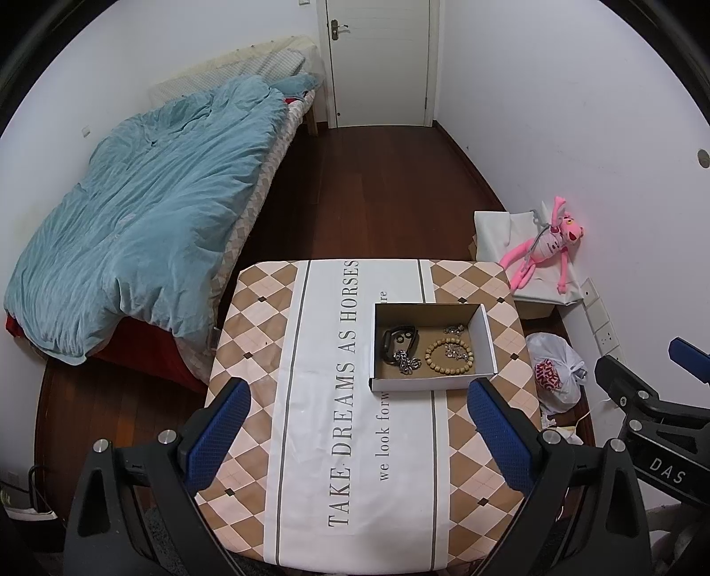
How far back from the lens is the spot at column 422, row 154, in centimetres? 174.2
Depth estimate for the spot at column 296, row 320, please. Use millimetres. 487
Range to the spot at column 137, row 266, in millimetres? 388
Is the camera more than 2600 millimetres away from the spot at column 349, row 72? No
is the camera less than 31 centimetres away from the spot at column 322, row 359 No
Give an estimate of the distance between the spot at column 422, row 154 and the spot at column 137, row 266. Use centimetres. 190.7
